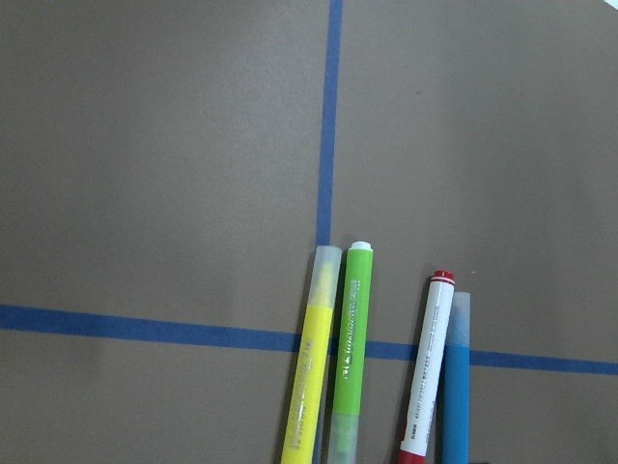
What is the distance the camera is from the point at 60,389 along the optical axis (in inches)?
7.65

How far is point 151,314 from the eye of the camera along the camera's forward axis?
8.55 inches

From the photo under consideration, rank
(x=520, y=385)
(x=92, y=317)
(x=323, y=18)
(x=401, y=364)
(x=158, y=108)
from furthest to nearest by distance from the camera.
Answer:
1. (x=520, y=385)
2. (x=323, y=18)
3. (x=401, y=364)
4. (x=158, y=108)
5. (x=92, y=317)

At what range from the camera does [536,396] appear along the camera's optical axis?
327 mm

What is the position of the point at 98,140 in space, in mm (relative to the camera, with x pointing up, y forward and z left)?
(46, 221, 104)

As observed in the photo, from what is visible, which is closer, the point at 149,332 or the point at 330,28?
the point at 149,332

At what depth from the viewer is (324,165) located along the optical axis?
0.28 metres

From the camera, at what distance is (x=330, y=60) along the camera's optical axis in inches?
11.73

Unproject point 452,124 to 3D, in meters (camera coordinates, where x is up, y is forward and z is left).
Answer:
(0.083, 0.341, -0.109)

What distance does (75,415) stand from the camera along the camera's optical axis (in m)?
0.20

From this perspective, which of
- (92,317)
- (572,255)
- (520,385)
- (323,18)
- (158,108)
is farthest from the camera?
(572,255)

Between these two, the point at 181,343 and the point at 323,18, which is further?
the point at 323,18

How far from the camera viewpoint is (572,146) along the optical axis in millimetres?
409

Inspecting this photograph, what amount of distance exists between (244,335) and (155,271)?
0.06m

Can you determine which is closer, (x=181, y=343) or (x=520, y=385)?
(x=181, y=343)

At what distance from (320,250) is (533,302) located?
0.19 meters

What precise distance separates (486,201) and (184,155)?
0.23 metres

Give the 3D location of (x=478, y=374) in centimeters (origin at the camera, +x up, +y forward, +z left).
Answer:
(-9.6, 30.6, -11.6)

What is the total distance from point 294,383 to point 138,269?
10.0 cm

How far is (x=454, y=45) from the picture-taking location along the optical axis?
0.36 metres

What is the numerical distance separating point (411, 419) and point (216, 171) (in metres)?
0.18

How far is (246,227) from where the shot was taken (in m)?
0.25

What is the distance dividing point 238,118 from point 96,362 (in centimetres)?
14.8
